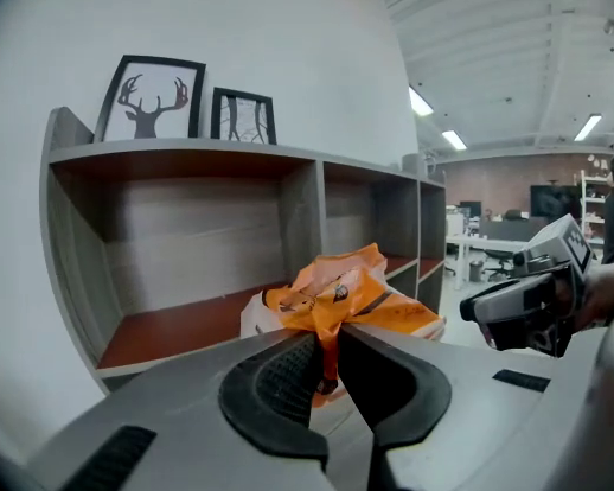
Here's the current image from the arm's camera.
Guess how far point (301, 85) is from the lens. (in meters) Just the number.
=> 0.322
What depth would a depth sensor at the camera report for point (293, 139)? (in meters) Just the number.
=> 0.334
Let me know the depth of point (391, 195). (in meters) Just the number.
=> 0.447
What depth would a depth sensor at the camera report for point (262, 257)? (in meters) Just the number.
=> 0.336
